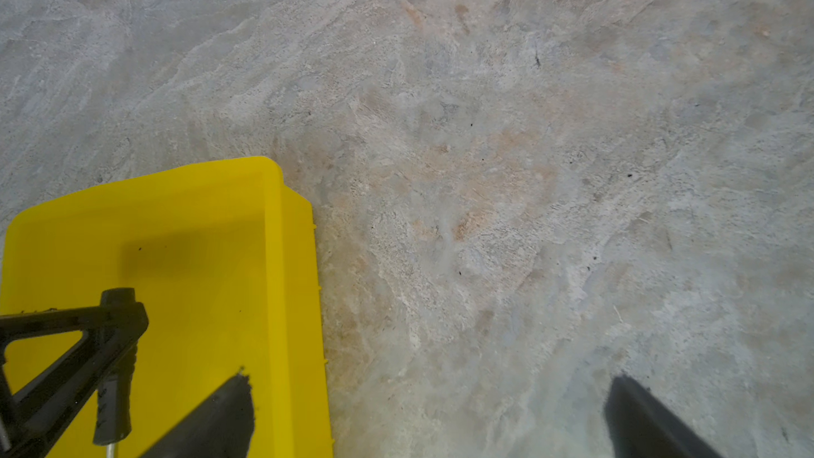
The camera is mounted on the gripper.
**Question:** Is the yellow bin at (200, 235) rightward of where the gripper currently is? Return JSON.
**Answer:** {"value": false}

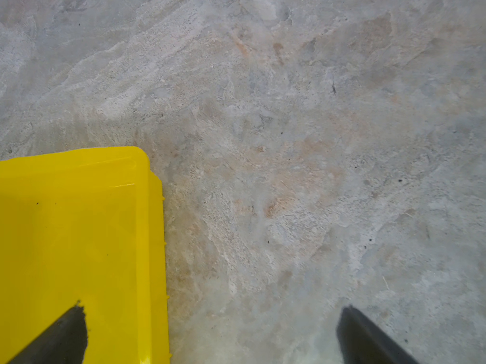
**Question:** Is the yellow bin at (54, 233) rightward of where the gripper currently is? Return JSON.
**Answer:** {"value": false}

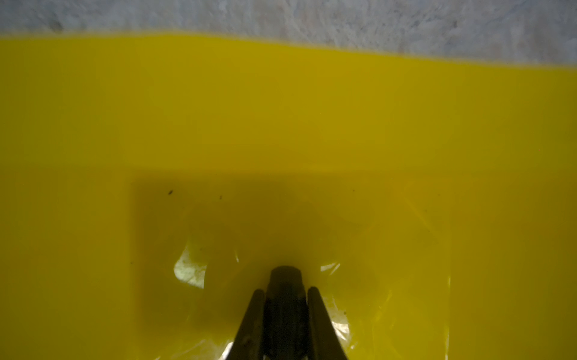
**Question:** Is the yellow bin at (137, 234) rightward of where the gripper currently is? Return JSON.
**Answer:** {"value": false}

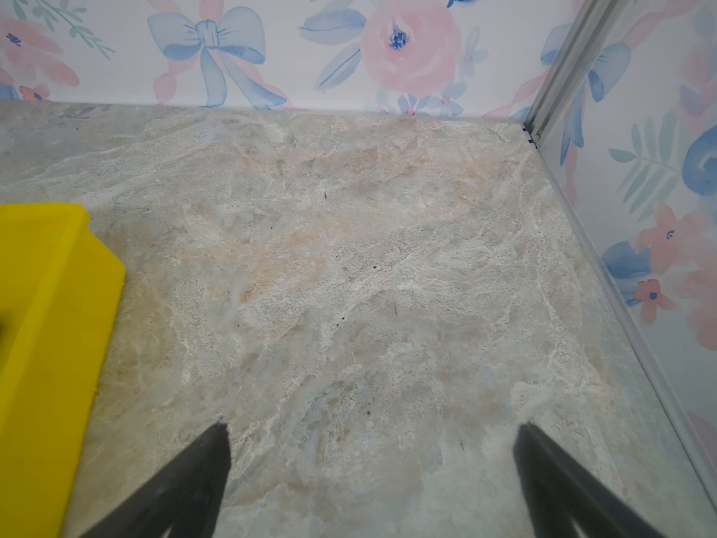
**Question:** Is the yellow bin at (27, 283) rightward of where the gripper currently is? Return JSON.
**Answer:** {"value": false}

